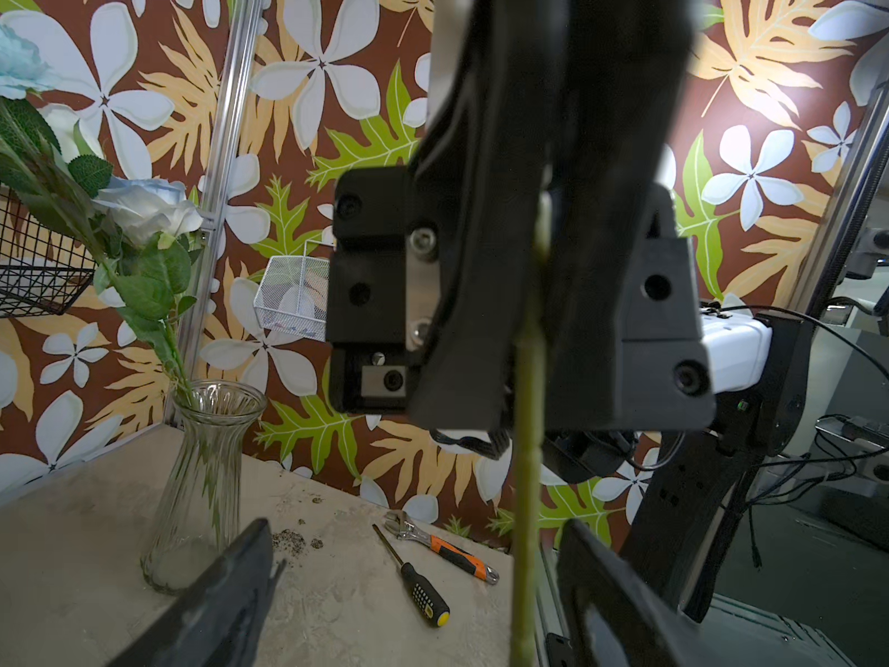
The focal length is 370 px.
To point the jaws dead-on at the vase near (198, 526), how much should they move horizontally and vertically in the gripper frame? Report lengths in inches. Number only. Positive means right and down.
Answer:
-9.7, 11.4
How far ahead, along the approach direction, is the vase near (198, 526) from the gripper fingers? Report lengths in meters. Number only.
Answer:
0.220
